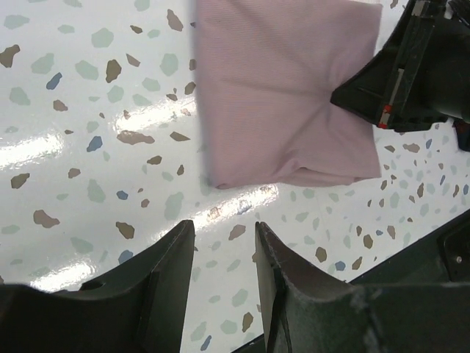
| fingers to the pink cloth at (273, 58) forward along the gripper's pointing direction | 207 millimetres. |
| lateral correction for the pink cloth at (273, 58) | Right. |
